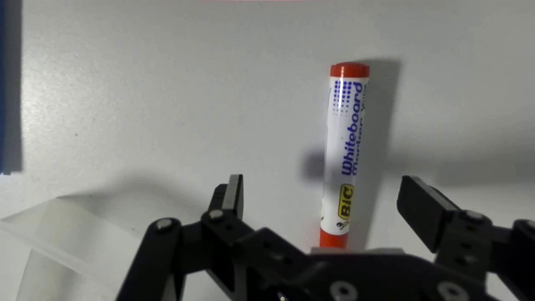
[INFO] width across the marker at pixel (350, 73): 1.9 cm
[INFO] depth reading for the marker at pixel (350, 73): 15.9 cm
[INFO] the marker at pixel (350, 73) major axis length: 11.1 cm
